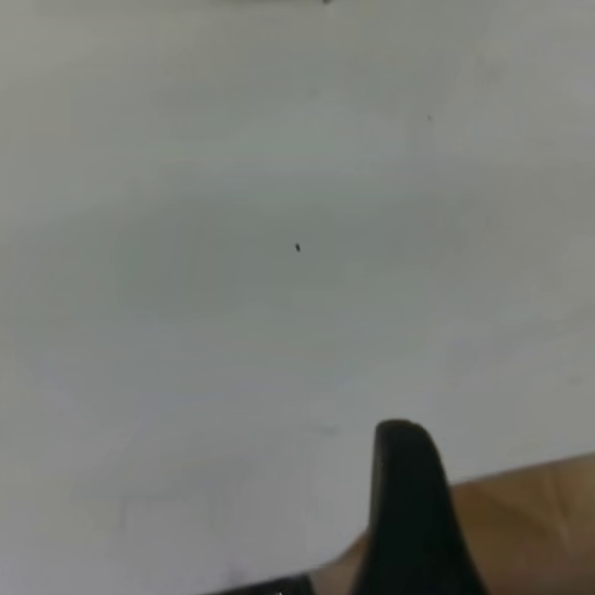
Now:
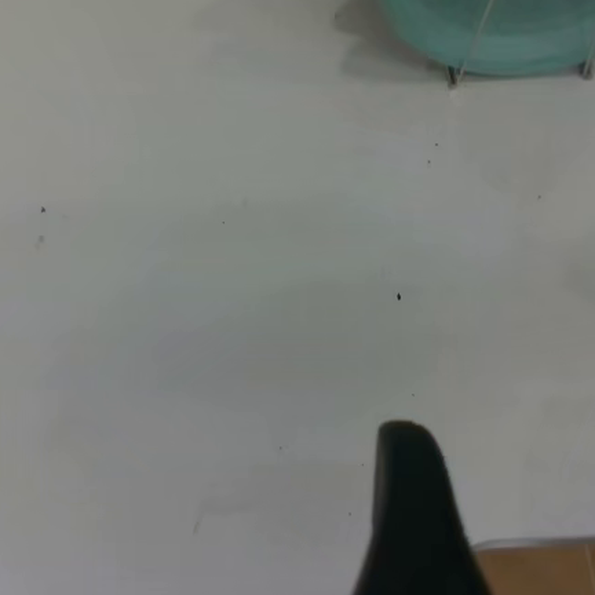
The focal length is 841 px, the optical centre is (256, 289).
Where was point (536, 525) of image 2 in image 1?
[460, 465]
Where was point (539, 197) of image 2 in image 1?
[430, 117]
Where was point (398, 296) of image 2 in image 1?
[298, 247]
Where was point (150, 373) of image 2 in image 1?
[49, 371]
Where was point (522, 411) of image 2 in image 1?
[435, 351]
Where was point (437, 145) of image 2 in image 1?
[319, 71]
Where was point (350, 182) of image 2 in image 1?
[232, 126]
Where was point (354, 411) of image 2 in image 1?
[267, 378]
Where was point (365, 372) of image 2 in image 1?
[274, 335]
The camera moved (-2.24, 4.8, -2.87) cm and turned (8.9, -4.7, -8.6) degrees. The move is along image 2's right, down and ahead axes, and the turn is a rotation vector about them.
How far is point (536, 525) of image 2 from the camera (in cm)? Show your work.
Same point in image 1: (460, 465)
Lens distortion: small
Corrected for the turn = (460, 465) rotated by (-8.9, 4.7, 8.6) degrees = (506, 649)
Shift in y = 649 - 525 = 124 px
Pixels from centre = 649 - 289 = 360 px
Depth = (focal length * move down - pixels from centre * move ahead) / shift = (841 * 4.8 - 360 * (-2.87)) / 124 = (4036.8 - (-1033.2)) / 124 = 5070 / 124 = 40.9 cm
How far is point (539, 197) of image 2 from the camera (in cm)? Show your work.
Same point in image 1: (430, 117)
Lens distortion: small
Corrected for the turn = (430, 117) rotated by (-8.9, 4.7, 8.6) degrees = (514, 280)
Shift in y = 280 - 197 = 83 px
Pixels from centre = 280 - 289 = -9 px
Depth = (focal length * move down - pixels from centre * move ahead) / shift = (841 * 4.8 - (-9) * (-2.87)) / 83 = (4036.8 - 25.83) / 83 = 4010.97 / 83 = 48.3 cm
